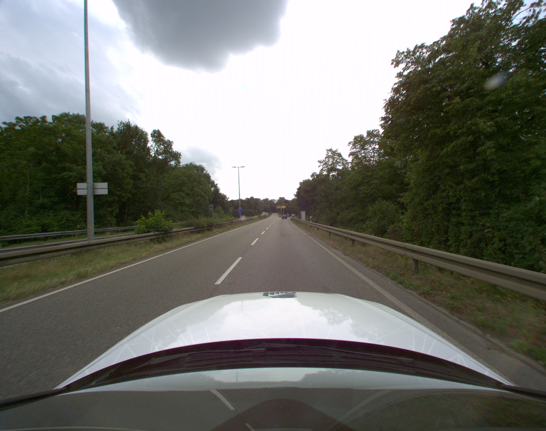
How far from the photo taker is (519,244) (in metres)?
4.93

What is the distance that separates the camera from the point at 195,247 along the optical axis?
975cm

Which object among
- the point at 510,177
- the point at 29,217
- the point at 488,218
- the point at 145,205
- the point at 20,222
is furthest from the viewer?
the point at 145,205

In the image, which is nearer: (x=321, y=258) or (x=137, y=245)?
(x=321, y=258)

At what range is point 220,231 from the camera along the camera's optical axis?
1877 cm

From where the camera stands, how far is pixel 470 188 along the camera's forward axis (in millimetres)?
7031

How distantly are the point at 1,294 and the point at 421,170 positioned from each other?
12.9 meters

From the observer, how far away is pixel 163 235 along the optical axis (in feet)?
36.6

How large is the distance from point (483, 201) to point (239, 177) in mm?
33518

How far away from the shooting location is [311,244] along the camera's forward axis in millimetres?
10161

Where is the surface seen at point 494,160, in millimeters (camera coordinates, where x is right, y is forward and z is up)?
(7064, 6628, 1717)

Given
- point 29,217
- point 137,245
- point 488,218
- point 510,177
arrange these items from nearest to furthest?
point 510,177 < point 488,218 < point 137,245 < point 29,217

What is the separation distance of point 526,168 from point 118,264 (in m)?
13.1

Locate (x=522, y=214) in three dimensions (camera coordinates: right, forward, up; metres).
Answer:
(6.54, 5.44, 0.00)

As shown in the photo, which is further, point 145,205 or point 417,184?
point 145,205

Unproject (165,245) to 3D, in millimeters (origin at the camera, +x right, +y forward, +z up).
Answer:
(-5325, 9735, -1462)

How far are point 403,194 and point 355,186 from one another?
56.8 ft

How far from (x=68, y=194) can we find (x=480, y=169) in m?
38.3

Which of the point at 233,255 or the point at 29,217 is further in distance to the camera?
the point at 29,217

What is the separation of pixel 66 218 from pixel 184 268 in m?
25.2

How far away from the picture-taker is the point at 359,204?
23778 mm

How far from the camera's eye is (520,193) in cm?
682

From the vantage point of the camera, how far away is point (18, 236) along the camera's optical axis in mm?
15156
